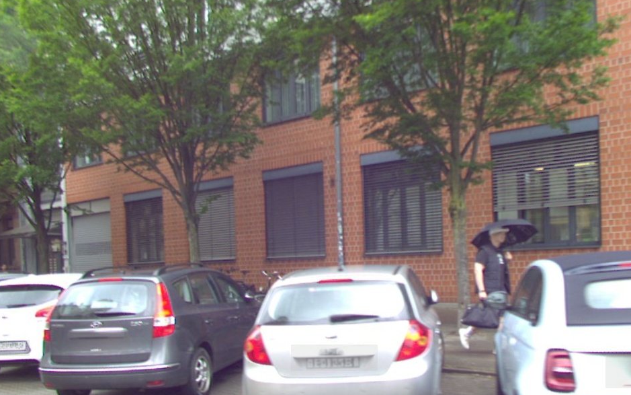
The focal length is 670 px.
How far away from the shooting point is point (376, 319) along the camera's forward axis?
209 inches

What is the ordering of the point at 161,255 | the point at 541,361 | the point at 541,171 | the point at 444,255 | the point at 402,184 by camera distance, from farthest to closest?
1. the point at 161,255
2. the point at 402,184
3. the point at 444,255
4. the point at 541,171
5. the point at 541,361

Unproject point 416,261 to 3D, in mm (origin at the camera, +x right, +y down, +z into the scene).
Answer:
(2410, 1476, 15789)

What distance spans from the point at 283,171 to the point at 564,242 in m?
8.20

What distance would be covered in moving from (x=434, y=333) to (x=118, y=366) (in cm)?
343

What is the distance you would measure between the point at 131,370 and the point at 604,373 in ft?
15.2

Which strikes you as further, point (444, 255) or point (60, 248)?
point (60, 248)

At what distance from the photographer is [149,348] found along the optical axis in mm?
6913

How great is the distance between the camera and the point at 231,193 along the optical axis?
20.5 m

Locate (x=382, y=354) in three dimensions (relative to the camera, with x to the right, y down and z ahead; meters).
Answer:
(0.53, 1.21, 5.22)

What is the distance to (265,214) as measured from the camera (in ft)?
64.0

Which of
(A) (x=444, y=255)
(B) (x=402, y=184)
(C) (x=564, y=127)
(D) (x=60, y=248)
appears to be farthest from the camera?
(D) (x=60, y=248)

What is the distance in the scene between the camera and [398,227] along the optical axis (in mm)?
16507

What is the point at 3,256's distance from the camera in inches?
1253

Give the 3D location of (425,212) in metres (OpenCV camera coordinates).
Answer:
(2.61, 0.35, 15.89)

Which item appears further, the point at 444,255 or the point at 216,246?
the point at 216,246

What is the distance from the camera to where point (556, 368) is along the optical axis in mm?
3921

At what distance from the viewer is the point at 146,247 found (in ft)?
83.6

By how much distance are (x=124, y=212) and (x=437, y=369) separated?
2048 cm

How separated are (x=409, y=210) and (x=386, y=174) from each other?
3.59 feet

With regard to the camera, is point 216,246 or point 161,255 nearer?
point 216,246

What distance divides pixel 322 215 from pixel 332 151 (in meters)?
1.69

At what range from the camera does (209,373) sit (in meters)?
7.73
